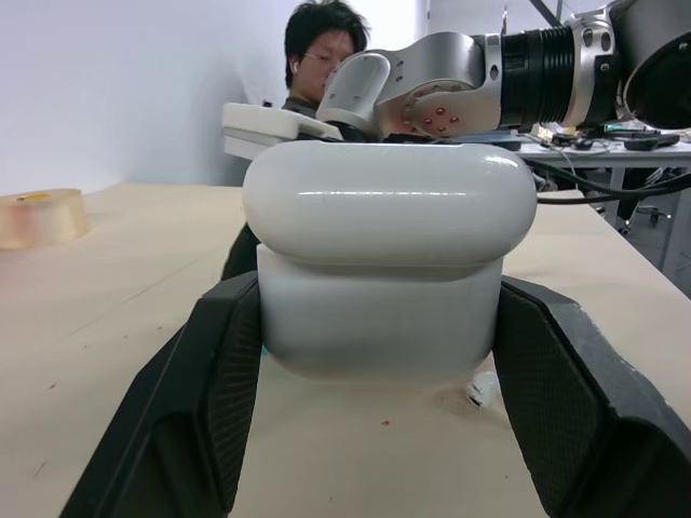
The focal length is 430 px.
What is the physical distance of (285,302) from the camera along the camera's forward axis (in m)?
0.084

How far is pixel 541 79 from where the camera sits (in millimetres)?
258

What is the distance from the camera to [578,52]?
24.8 centimetres

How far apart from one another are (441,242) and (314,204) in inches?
0.90

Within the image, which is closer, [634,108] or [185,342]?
[185,342]

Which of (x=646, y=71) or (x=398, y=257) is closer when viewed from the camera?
(x=398, y=257)

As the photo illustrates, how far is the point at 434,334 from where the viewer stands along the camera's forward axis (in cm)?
8.4

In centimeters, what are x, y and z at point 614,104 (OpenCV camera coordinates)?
(16.5, -9.7, 25.5)

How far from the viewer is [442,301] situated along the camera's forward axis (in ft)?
0.270

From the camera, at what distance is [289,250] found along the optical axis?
0.078 m

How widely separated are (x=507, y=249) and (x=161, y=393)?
2.46 inches

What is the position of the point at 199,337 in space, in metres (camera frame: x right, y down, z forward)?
(-0.024, 0.012, 0.069)

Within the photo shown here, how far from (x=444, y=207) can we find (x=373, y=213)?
0.040 feet

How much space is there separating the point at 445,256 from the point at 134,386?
55 millimetres

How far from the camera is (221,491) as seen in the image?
0.220 feet

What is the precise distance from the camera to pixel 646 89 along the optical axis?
0.235 m

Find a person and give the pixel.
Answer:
(323,49)

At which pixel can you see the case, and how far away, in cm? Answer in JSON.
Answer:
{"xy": [382, 259], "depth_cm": 7.7}
